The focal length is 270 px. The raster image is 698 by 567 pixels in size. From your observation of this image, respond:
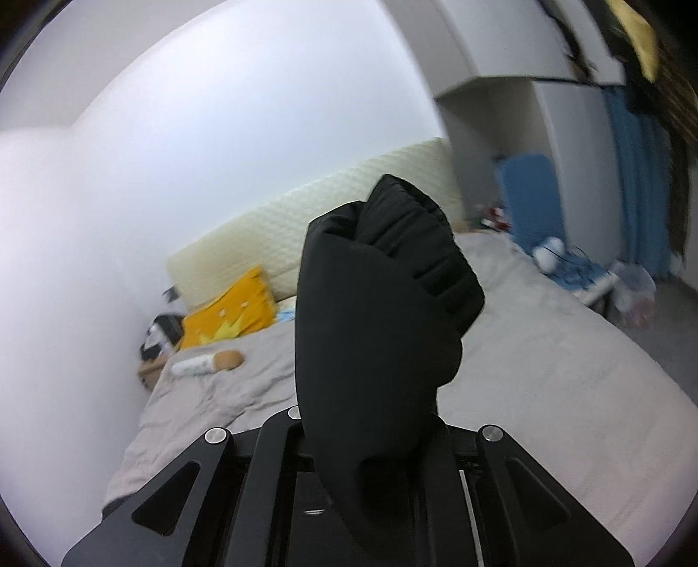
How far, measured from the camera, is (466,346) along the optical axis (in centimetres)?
67.0

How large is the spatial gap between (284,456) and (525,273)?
1005mm

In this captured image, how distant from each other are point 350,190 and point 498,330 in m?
0.967

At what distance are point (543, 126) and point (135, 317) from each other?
266.9cm

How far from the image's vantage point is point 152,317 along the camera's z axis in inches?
61.92

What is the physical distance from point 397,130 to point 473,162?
45.5 centimetres

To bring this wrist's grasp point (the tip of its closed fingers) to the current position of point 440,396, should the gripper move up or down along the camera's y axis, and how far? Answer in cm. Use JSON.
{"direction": "down", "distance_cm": 21.2}

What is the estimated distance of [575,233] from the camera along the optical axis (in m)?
0.993

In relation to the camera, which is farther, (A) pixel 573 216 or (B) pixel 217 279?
(B) pixel 217 279

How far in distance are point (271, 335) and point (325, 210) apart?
0.675 metres

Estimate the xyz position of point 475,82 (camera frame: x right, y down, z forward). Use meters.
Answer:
(0.527, -0.876, 0.775)

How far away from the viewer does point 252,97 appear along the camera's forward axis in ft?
3.631

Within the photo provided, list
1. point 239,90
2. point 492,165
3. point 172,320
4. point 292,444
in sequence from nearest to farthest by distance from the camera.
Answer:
point 292,444 → point 239,90 → point 492,165 → point 172,320

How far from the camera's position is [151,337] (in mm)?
1431

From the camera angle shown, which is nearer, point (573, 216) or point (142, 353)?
point (573, 216)

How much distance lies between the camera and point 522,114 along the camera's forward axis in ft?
2.994

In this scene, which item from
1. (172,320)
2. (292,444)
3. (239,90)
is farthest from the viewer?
(172,320)

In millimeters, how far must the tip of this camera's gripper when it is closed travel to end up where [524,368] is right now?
592

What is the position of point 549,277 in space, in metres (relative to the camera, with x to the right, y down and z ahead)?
(0.866, -0.059, 0.922)

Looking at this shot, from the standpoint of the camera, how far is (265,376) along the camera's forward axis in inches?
33.72

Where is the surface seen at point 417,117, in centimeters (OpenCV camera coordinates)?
(37.1, -95.0, 121.8)

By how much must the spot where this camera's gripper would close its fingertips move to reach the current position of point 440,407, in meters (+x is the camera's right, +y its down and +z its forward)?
(0.207, 0.230, 0.419)

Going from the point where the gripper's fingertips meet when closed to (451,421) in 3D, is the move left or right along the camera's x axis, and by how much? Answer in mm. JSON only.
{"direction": "right", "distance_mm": 220}

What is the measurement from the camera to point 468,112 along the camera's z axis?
1.135 metres

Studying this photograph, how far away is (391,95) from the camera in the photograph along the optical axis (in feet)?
3.798

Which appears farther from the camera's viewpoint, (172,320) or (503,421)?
(172,320)

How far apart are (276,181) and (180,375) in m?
1.104
